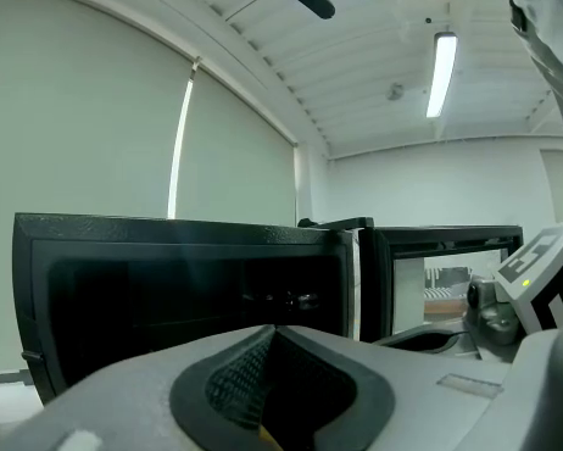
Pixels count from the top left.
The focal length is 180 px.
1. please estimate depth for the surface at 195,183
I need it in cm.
122.0 centimeters
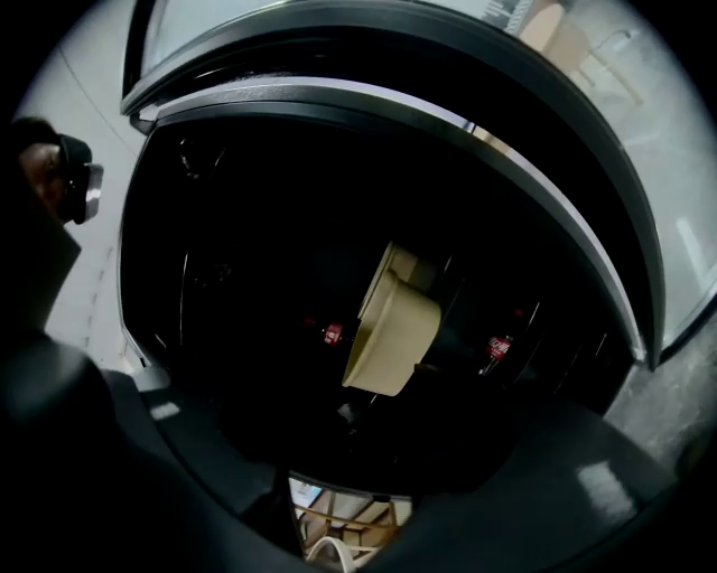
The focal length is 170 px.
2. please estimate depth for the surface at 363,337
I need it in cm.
24.5 centimeters
